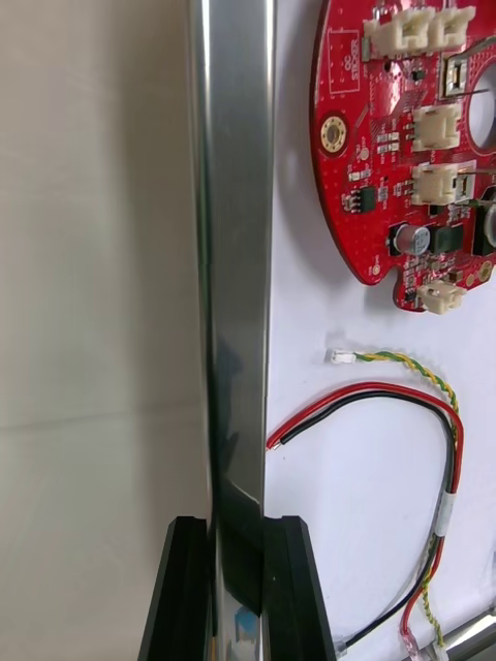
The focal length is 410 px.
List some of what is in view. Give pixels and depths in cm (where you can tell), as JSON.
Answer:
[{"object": "thin twisted wire", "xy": [413, 365]}, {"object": "round red circuit board", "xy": [398, 155], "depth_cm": 11.9}]

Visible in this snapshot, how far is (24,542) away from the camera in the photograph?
15.0 cm

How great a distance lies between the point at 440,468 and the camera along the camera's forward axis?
0.195 metres

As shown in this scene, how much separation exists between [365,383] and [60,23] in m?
0.146

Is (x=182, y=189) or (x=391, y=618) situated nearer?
(x=182, y=189)

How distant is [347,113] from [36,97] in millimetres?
80

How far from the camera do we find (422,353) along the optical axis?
163 millimetres

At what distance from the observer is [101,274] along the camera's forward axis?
0.119 metres

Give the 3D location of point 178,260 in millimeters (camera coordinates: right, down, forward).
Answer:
(-18, -21, 123)

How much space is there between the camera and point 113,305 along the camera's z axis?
0.123 metres

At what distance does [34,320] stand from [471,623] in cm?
32.6

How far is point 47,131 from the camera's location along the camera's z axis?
0.102 meters

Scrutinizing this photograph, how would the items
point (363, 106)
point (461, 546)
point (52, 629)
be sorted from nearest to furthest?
1. point (363, 106)
2. point (52, 629)
3. point (461, 546)

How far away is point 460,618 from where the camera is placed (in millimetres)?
261

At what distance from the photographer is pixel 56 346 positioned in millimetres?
124

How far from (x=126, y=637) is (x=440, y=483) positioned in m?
0.164

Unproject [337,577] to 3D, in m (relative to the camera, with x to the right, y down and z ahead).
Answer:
(0.050, 0.126, 0.206)

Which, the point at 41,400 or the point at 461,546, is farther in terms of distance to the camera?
the point at 461,546
